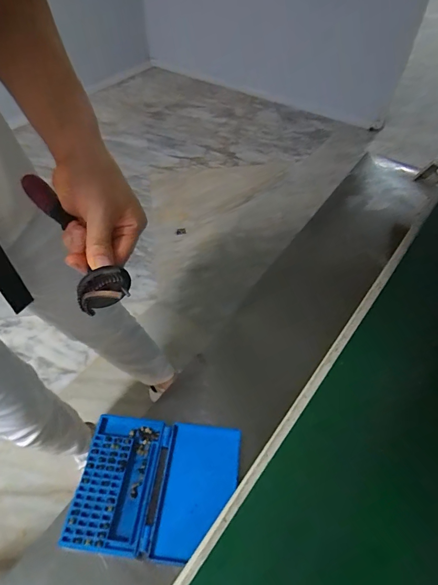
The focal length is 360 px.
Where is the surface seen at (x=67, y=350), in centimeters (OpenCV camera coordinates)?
(-50.9, 19.5, 122.1)

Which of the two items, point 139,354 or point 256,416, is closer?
point 256,416

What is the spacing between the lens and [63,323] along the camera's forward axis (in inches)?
26.84

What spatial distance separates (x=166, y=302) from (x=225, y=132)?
3.656 ft

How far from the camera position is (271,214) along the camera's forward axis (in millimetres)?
1869

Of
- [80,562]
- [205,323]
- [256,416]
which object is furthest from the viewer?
[205,323]

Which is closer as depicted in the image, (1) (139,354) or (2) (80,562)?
(2) (80,562)

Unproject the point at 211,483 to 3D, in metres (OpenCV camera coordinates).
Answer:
(-0.006, 0.159, 0.303)

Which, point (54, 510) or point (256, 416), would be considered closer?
point (256, 416)

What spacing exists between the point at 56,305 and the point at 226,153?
4.873ft

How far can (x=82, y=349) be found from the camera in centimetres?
124.2

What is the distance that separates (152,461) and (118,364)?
59.3cm

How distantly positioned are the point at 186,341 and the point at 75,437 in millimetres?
573

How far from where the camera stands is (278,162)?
74.93 inches

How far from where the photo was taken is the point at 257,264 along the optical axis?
62.60 inches

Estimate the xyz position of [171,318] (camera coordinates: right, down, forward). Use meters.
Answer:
(-0.175, 0.097, 1.354)

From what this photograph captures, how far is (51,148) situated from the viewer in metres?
0.335

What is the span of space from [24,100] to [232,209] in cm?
146.5

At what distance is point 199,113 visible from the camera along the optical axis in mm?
2133

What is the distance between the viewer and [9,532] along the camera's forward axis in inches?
33.67

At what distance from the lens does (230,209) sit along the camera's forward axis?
1.761 m

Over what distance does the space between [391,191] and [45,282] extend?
1.902 feet

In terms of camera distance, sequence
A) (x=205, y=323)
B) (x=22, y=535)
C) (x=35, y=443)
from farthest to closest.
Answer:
(x=205, y=323) → (x=22, y=535) → (x=35, y=443)
